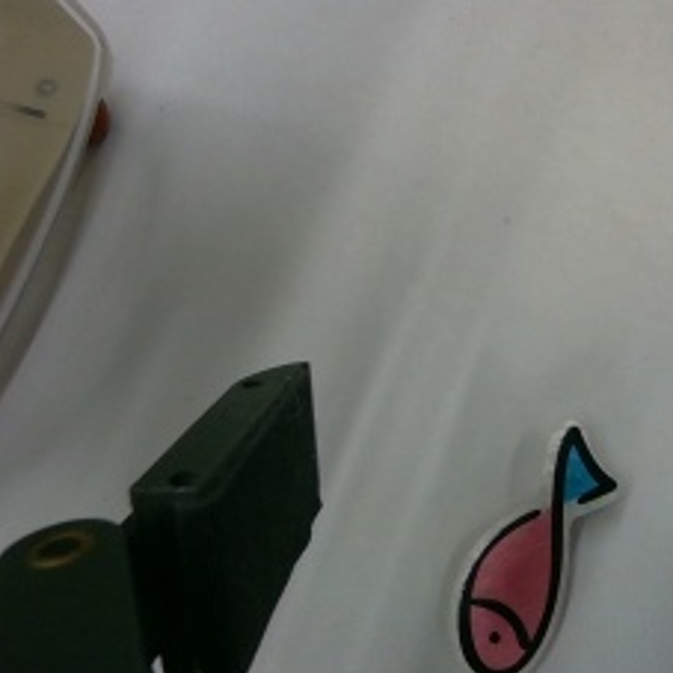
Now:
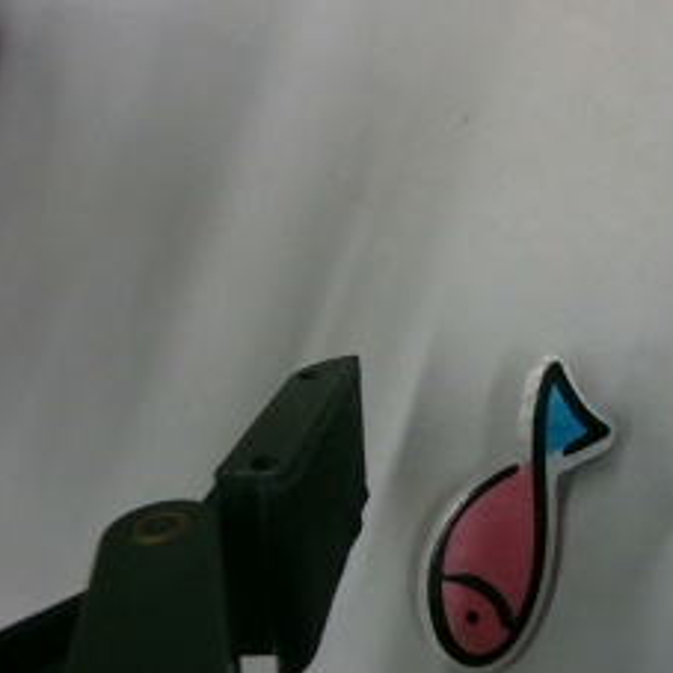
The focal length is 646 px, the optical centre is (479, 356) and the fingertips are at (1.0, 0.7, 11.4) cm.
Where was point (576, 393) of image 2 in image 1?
[591, 453]
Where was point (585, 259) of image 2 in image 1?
[603, 342]
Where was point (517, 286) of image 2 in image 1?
[544, 361]
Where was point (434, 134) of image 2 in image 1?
[479, 232]
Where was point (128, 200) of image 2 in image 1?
[217, 267]
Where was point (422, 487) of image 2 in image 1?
[455, 525]
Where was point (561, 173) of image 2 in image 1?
[585, 270]
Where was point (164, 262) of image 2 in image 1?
[244, 322]
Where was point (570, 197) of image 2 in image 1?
[592, 290]
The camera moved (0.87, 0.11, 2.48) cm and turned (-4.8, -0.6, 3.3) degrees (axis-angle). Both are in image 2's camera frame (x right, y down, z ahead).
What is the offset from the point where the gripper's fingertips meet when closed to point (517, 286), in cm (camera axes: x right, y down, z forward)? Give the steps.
Same point in image 1: (544, 361)
Lens distortion: small
Without the rotation = (544, 361) rotated by (4.8, 0.6, -3.3) degrees = (550, 303)
Shift in x = 550 − 517 = 33 px
Pixels from centre = 550 − 479 = 71 px
Depth = (focal length × move right − pixels from centre × move ahead) / shift = (646 × 0.87 − 71 × 2.48) / 33 = (562.02 − 176.08) / 33 = 385.94 / 33 = 11.7 cm
Right of the camera = (x − centre x) × depth / focal length = (517 − 479) × 11.7 / 646 = 0.7 cm
Down from the camera = (y − centre y) × depth / focal length = (286 − 356) × 11.7 / 646 = -1.3 cm
From the fingertips = (right, down, depth) − fingertips = (0.7, -1.3, 11.7) − (1.0, 0.7, 11.4) = (-0.3, -2.0, 0.3) cm
Between the fingers? no
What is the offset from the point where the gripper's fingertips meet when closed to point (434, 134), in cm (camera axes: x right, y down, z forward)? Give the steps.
Same point in image 1: (479, 232)
Lens distortion: small
Without the rotation = (479, 232) rotated by (4.8, 0.6, -3.3) degrees = (477, 175)
Shift in x = 477 − 434 = 43 px
Pixels from centre = 477 − 479 = -2 px
Depth = (focal length × move right − pixels from centre × move ahead) / shift = (646 × 0.87 − (-2) × 2.48) / 43 = (562.02 − (-4.96)) / 43 = 566.98 / 43 = 13.2 cm
Right of the camera = (x − centre x) × depth / focal length = (434 − 479) × 13.2 / 646 = -0.9 cm
Down from the camera = (y − centre y) × depth / focal length = (134 − 356) × 13.2 / 646 = -4.5 cm
From the fingertips = (right, down, depth) − fingertips = (-0.9, -4.5, 13.2) − (1.0, 0.7, 11.4) = (-1.9, -5.2, 1.8) cm
Between the fingers? no
